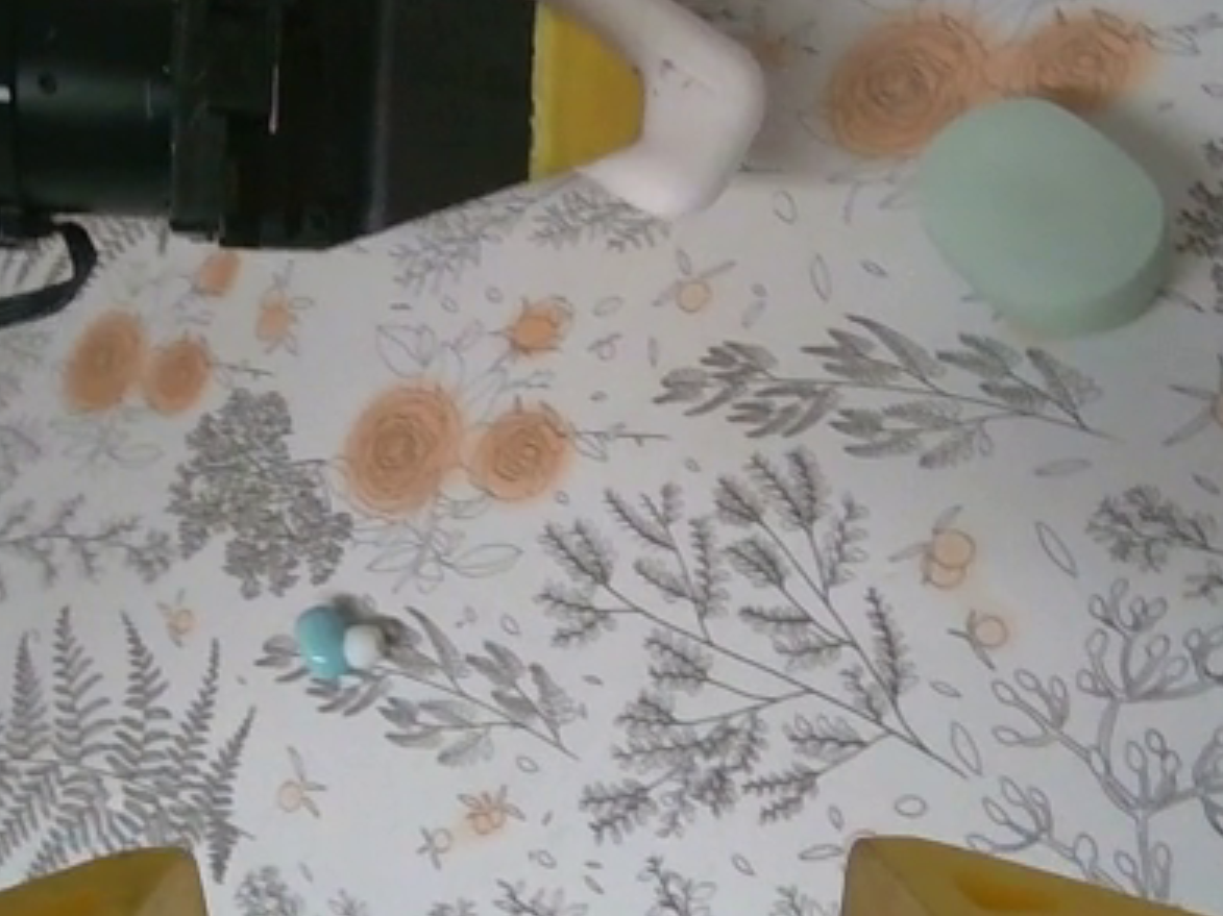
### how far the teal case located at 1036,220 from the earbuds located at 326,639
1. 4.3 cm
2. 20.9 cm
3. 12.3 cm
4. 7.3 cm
2

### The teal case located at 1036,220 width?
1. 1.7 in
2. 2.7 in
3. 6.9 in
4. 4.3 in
1

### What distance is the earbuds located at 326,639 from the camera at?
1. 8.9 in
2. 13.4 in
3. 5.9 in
2

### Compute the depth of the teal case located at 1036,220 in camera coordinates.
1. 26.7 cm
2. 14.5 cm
1

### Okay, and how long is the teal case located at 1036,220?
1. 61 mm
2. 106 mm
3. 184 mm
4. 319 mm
1

